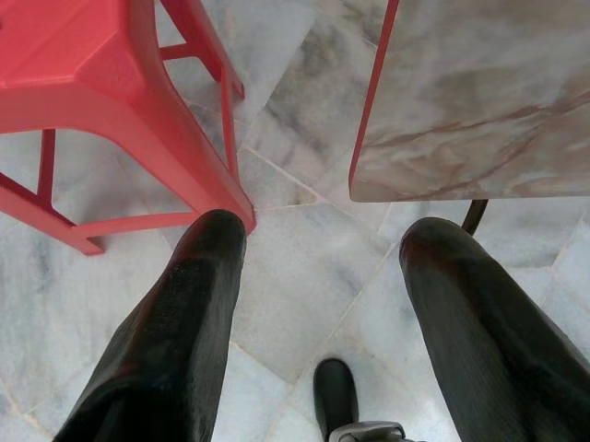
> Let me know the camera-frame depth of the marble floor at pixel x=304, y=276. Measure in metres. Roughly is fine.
about 0.69m
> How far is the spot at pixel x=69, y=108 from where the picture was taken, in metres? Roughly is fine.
about 0.31m
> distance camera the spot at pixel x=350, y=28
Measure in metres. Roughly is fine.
about 0.81m
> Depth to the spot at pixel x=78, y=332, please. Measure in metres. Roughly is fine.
about 0.68m
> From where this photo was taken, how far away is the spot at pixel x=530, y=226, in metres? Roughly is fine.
about 0.70m
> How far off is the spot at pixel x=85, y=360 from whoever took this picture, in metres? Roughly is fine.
about 0.67m
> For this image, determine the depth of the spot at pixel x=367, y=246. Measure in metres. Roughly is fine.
about 0.69m
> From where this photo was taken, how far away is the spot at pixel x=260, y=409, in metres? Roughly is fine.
about 0.63m
